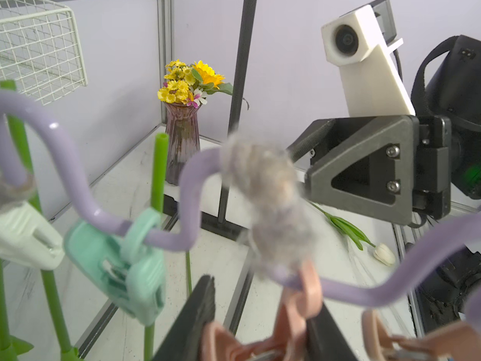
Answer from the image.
To be in line with the peach clothespin at (x=274, y=356), the fingertips should slide 0.005m to the right.
The separation between the fingertips and the white clothespin at (x=15, y=234) measures 0.092m.
